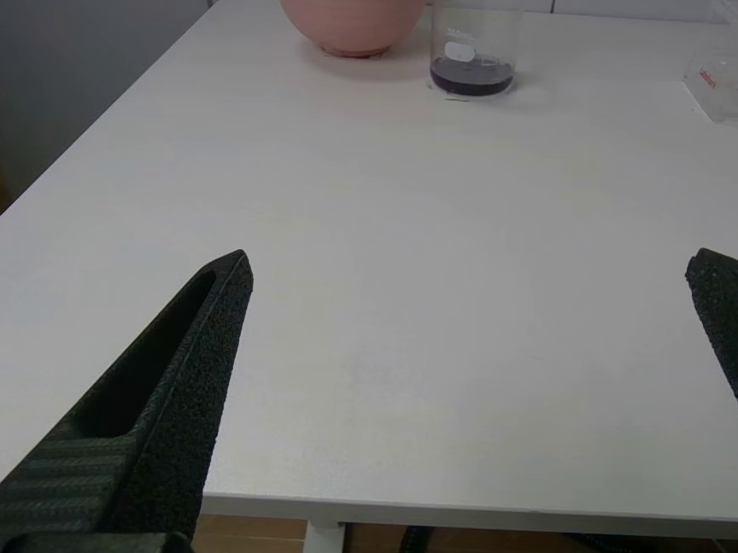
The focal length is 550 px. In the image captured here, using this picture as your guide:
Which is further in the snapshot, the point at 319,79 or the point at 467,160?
the point at 319,79

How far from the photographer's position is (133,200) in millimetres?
369

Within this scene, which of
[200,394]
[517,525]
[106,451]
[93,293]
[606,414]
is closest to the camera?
[106,451]

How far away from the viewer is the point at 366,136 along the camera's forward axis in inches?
16.37

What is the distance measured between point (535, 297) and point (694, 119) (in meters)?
0.258

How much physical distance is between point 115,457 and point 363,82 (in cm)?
45.4

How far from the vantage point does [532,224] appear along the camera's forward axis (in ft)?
1.098

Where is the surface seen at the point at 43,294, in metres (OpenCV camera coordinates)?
(-0.170, 0.010, 0.309)

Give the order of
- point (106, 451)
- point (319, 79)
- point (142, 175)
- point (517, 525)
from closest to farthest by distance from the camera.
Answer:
1. point (106, 451)
2. point (517, 525)
3. point (142, 175)
4. point (319, 79)

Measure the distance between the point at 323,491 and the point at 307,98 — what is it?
1.113 ft

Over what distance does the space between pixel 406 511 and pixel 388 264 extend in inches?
5.53

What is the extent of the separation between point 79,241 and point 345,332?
17.5cm

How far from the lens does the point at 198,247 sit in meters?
0.332

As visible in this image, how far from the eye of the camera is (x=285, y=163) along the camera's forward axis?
15.51 inches

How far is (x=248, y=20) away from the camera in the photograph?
597 millimetres

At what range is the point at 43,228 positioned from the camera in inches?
13.79

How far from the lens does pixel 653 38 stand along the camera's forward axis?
547 mm

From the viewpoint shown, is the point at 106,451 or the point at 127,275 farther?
the point at 127,275

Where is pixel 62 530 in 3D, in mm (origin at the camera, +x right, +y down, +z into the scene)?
(-34, 29, 65)

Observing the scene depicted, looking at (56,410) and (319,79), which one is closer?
(56,410)

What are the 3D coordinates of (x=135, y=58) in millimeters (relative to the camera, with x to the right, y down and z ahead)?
(-302, -285, 758)

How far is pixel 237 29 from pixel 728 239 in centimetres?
49.1

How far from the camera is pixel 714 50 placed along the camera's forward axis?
507 millimetres
